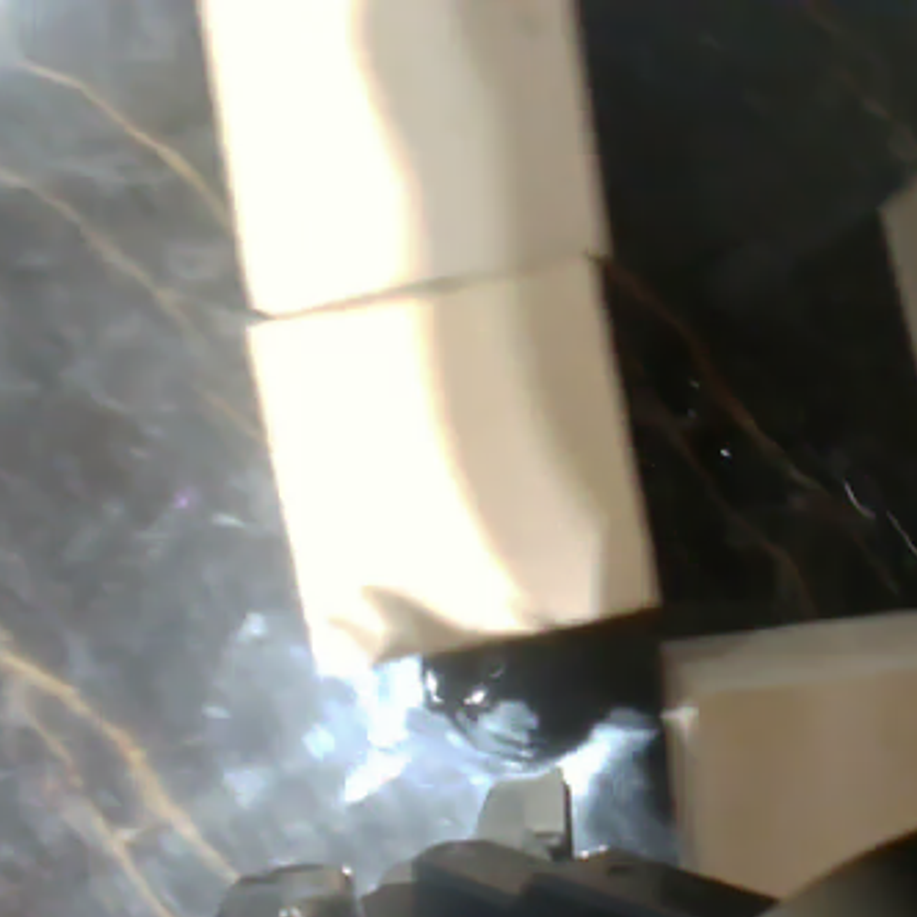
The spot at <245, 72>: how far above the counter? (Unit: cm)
5.8 centimetres
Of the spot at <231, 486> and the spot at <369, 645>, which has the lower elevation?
The spot at <231, 486>
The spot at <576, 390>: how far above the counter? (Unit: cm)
5.8 centimetres
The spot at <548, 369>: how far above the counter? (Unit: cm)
5.8 centimetres
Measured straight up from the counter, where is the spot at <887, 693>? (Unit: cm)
5.8 centimetres
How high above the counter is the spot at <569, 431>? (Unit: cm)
5.8 centimetres
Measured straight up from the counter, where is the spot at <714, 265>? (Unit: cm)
0.0 centimetres
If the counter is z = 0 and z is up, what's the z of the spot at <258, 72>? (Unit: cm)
5.8 centimetres
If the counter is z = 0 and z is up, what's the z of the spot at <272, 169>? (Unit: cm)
5.8 centimetres
